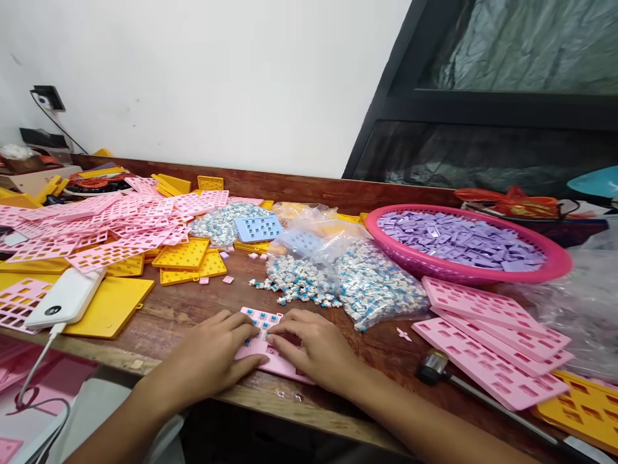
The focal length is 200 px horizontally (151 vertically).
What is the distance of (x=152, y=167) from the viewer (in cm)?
65.7

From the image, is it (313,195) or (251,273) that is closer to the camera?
(251,273)

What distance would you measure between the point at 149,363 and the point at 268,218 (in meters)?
0.462

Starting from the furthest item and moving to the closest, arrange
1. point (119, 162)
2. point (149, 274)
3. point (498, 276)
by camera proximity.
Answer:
point (119, 162) > point (498, 276) > point (149, 274)

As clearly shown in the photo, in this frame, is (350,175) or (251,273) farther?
(350,175)

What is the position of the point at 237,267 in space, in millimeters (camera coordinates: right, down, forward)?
(-167, 113, 458)

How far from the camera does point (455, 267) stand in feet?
1.510

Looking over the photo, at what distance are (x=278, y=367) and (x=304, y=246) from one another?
1.084ft

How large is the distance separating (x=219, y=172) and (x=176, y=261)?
480mm

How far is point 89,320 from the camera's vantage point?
24.9cm

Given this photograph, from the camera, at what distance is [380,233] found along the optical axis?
519 mm

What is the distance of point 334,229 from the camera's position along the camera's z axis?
0.656 meters

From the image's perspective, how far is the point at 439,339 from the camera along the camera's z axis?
401 mm

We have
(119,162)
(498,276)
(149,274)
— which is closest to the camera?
(149,274)

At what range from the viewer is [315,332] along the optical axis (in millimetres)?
269

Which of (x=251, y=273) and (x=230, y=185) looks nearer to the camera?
(x=251, y=273)

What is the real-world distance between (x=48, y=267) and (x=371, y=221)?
29.37 inches

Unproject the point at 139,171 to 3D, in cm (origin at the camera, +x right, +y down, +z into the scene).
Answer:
(-65.2, -31.9, 65.7)

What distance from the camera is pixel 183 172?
69.4 centimetres

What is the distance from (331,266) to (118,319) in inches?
16.89

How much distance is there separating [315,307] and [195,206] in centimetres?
49.3

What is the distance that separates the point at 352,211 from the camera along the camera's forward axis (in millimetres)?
802

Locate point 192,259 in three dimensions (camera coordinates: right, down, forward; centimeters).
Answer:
(-27.1, 8.6, 42.8)
